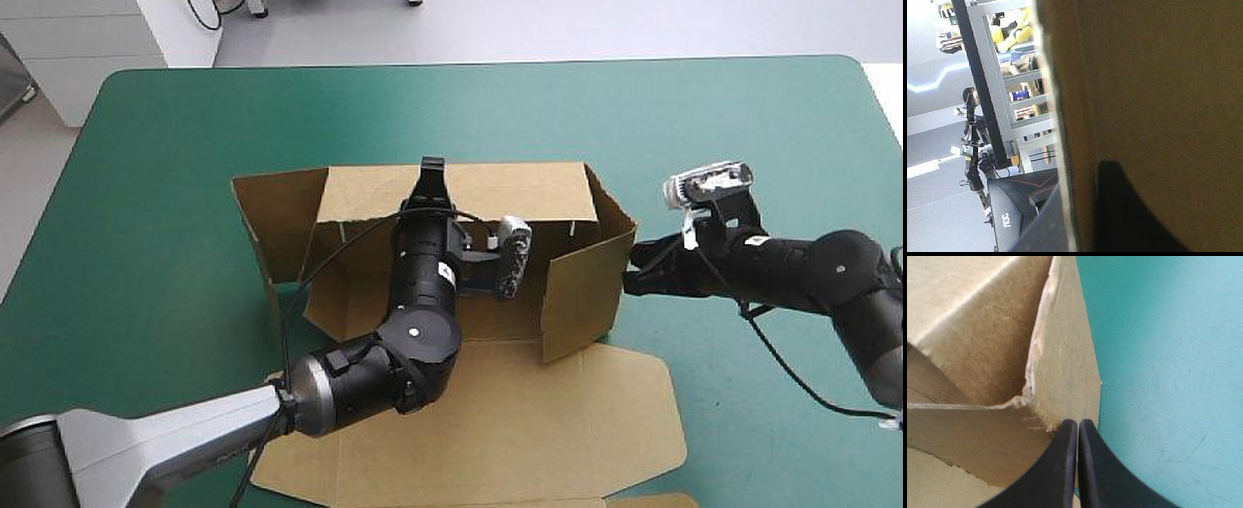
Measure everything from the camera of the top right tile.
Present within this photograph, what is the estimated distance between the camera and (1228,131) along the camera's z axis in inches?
5.99

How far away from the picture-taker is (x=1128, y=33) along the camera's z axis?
14.0cm

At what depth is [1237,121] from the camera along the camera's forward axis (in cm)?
15.2

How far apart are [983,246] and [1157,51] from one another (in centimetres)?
400.6

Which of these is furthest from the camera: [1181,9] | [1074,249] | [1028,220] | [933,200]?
[933,200]

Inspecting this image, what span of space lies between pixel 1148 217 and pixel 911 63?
5.497 m

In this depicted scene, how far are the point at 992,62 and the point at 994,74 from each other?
55 mm

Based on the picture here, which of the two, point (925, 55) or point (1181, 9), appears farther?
point (925, 55)

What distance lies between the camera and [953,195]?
4456 millimetres

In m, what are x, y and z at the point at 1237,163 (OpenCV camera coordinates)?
(0.062, 0.014, 0.156)

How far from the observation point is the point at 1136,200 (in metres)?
0.094

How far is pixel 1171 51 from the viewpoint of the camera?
143mm

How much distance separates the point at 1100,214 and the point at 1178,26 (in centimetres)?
7.5

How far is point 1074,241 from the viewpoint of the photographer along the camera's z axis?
0.079 m

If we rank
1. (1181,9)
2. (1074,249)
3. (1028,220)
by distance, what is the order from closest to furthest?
(1074,249) < (1181,9) < (1028,220)

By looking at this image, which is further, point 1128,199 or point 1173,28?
point 1173,28

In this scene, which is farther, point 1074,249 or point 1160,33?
point 1160,33

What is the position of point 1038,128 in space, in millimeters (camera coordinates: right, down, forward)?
(-175, 13, 1948)

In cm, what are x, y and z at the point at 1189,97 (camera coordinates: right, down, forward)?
(4.2, -1.0, 14.7)

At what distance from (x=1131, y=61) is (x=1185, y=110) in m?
0.028

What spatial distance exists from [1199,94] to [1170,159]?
0.027m

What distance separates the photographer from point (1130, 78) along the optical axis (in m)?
0.144

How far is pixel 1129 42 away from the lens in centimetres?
14.0
